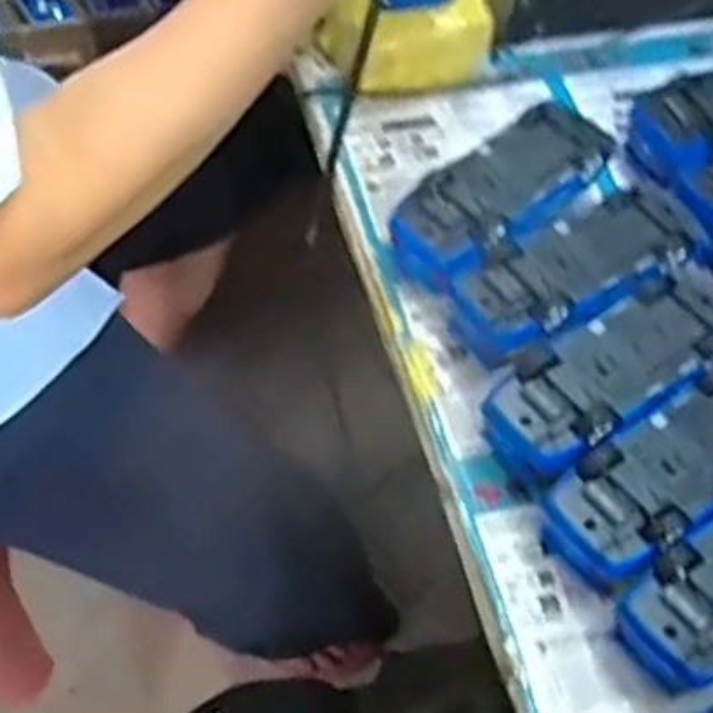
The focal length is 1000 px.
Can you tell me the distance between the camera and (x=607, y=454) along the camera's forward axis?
45.7 centimetres

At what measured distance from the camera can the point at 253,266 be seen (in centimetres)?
111.4

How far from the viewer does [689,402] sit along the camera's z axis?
0.476 m

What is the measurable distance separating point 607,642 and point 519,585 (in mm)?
45

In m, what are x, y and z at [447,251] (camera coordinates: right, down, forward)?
(0.044, -0.050, 0.526)

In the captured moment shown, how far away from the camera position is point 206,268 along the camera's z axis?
1039 mm

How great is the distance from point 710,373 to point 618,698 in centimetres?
15.7

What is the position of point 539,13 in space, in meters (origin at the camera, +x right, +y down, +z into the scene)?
(0.108, -0.203, 0.661)

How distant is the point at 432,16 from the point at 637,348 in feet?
0.786

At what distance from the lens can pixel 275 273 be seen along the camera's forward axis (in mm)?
1109

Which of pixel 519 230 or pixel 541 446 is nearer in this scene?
pixel 541 446

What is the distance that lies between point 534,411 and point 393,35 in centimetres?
25.8

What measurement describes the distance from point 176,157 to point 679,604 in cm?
30.3

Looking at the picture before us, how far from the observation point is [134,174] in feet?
1.580

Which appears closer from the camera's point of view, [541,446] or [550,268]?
[541,446]

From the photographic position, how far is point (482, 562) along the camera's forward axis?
0.462m

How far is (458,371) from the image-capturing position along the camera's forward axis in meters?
0.524

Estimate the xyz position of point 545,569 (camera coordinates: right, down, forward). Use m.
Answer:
(0.086, 0.099, 0.461)

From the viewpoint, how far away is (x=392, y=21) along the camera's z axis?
24.05 inches

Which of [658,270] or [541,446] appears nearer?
[541,446]

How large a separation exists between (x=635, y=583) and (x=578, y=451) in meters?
0.064
